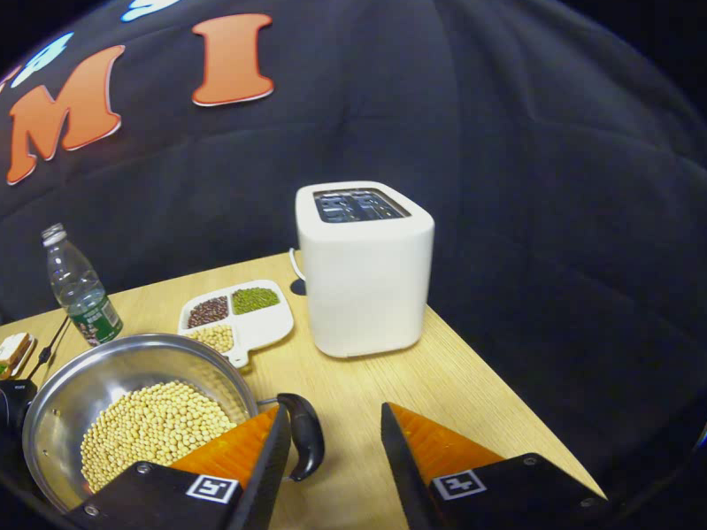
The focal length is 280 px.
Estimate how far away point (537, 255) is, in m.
0.506
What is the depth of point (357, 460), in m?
0.194
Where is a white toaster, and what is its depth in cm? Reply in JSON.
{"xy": [366, 231], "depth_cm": 22.9}
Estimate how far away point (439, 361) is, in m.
0.289
